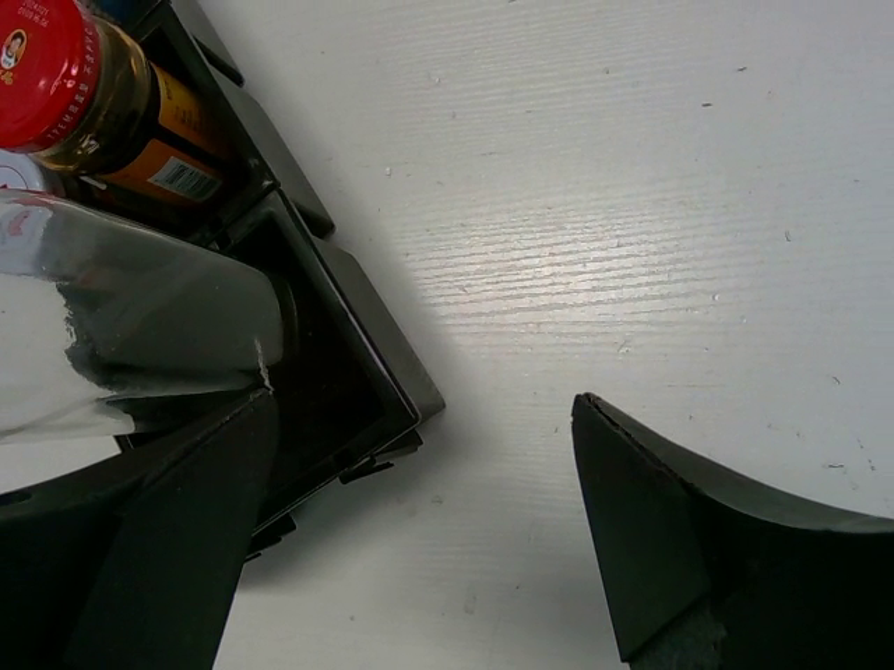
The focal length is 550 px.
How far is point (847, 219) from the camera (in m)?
0.237
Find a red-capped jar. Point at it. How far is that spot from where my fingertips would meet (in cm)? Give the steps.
Where the fingertips would meet: pixel (424, 404), depth ≈ 14.9 cm
Red-capped jar: pixel (88, 105), depth ≈ 20.5 cm
Forward = object depth − fingertip depth = 20.5 − 14.9 = 5.6 cm
Right of the fingertips ≈ -13.0 cm
Down from the fingertips ≈ -10.7 cm
Straight-line distance = √(forward² + right² + down²) = √(5.6² + (-13.0)² + (-10.7)²) = 17.7 cm
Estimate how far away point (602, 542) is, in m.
0.120
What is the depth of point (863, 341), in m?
0.232
